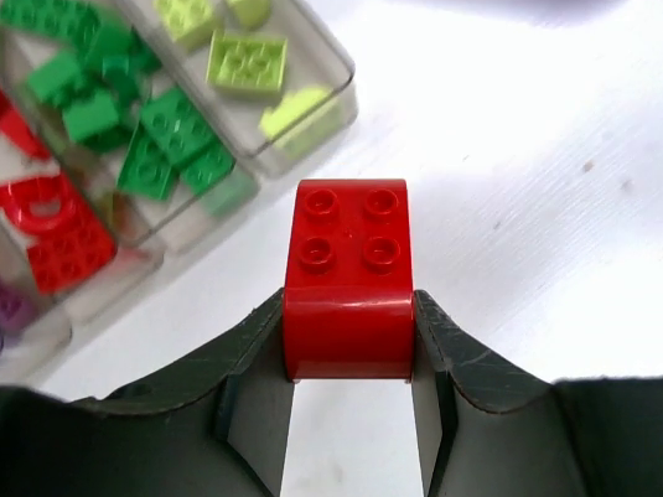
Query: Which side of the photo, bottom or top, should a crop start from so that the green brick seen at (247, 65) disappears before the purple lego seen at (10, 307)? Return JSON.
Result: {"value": "top"}
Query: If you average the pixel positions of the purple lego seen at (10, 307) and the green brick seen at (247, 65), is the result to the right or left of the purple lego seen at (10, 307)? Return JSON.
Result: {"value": "right"}
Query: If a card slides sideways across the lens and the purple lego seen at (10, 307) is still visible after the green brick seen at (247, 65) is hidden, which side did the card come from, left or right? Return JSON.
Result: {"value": "right"}
